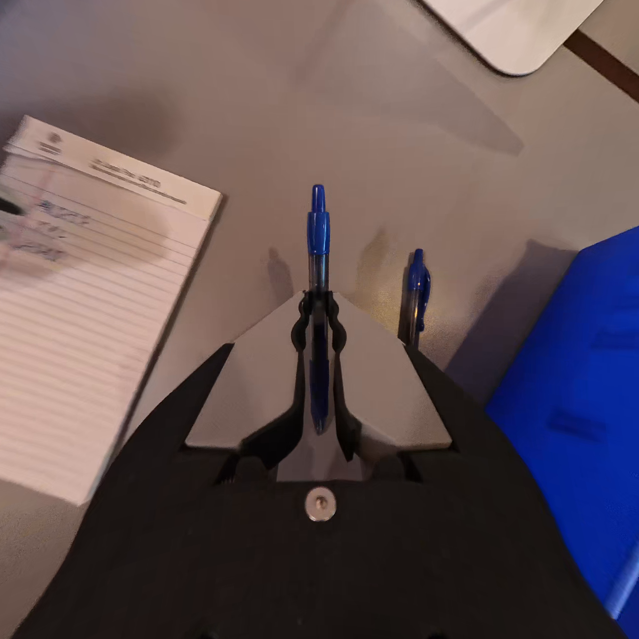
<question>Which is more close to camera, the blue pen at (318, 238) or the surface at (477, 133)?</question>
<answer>the blue pen at (318, 238)</answer>
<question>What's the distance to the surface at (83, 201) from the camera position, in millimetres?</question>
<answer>~172 millimetres</answer>
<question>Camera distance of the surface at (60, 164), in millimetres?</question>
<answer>~172 millimetres</answer>
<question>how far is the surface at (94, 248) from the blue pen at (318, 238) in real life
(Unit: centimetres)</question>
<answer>~14.8 centimetres</answer>
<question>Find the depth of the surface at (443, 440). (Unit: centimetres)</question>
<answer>~6.5 centimetres</answer>
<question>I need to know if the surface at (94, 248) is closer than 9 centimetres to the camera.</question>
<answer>no</answer>
